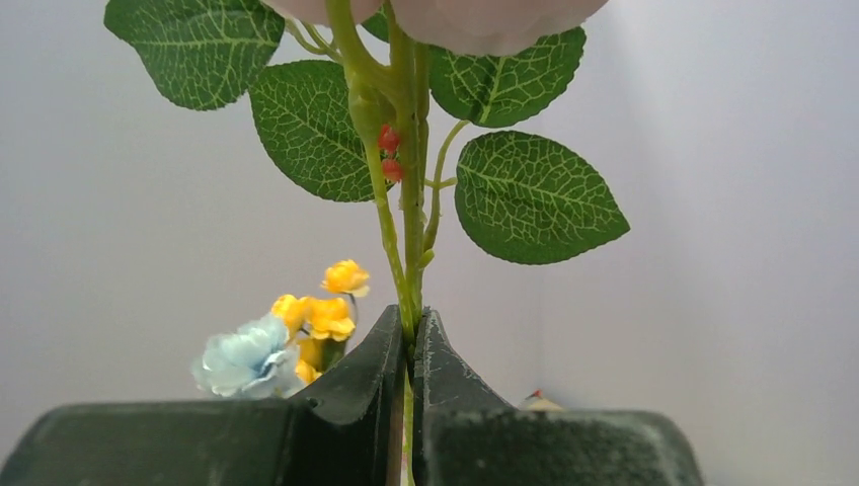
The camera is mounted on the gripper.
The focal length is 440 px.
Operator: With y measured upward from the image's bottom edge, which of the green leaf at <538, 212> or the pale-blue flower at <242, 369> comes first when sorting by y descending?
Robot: the green leaf
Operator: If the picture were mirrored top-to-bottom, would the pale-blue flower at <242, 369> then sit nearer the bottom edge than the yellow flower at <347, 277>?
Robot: no
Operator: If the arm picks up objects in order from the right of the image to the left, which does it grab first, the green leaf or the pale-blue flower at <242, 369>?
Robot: the green leaf
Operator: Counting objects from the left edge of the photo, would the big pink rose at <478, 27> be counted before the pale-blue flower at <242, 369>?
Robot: no
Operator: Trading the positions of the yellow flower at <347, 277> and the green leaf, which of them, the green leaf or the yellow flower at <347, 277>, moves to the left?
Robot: the green leaf
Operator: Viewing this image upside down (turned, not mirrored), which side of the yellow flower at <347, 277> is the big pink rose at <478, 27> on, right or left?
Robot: left
